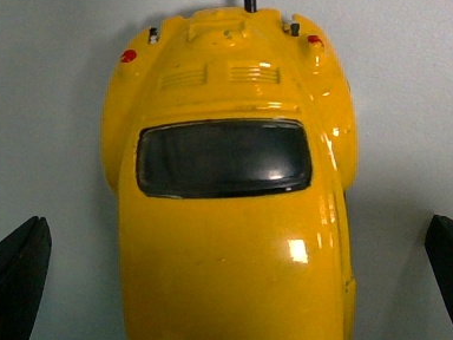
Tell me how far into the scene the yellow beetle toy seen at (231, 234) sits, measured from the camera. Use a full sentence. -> From where the picture was taken, the yellow beetle toy is about 0.070 m away.
